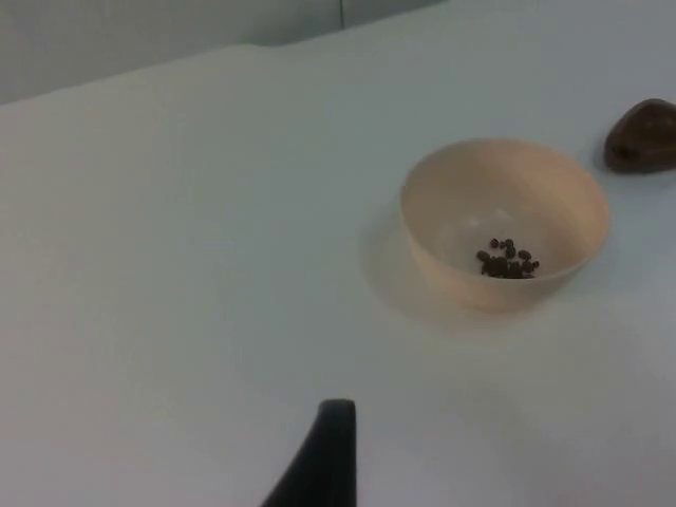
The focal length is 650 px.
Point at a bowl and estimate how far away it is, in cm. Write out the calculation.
Location: (506, 222)
Edge pixels: (420, 269), (577, 165)
Apparent size = √((577 - 420)² + (269 - 165)²) = 188 px
Actual size ≈ 14.1 cm
Distance from the camera = focal length × actual size / apparent size = 650 × 14.1 / 188 = 48.8 cm
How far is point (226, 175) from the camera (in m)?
0.59
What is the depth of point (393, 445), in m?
0.41
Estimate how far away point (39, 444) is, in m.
0.42
